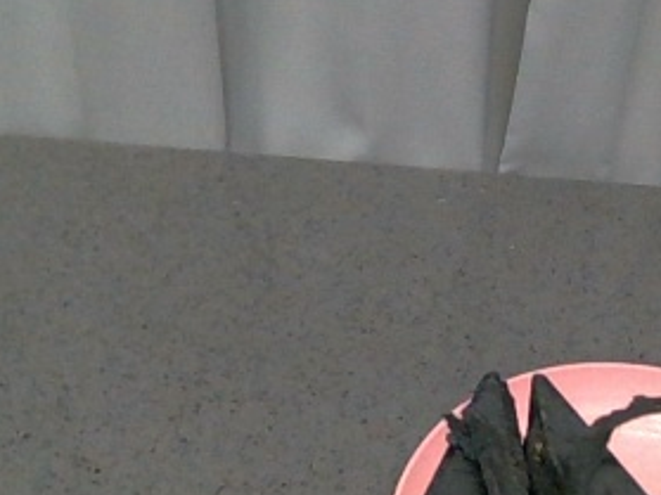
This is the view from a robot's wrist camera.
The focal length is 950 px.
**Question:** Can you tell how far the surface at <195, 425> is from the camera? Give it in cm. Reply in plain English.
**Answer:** Looking through the camera, the surface at <195, 425> is about 47.9 cm away.

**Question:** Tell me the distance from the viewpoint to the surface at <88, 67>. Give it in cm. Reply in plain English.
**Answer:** The surface at <88, 67> sits 68.1 cm from the camera.

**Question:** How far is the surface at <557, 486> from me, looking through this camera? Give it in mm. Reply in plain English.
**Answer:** Relative to the camera, the surface at <557, 486> sits at a depth of 80 mm.

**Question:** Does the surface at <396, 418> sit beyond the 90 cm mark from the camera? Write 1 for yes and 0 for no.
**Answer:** 0

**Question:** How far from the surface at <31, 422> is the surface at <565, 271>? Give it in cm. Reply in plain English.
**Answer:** The real-world distance between the surface at <565, 271> and the surface at <31, 422> is approximately 31.9 cm.

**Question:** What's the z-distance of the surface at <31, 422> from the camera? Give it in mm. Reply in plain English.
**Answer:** The surface at <31, 422> appears at a camera distance of 481 mm.

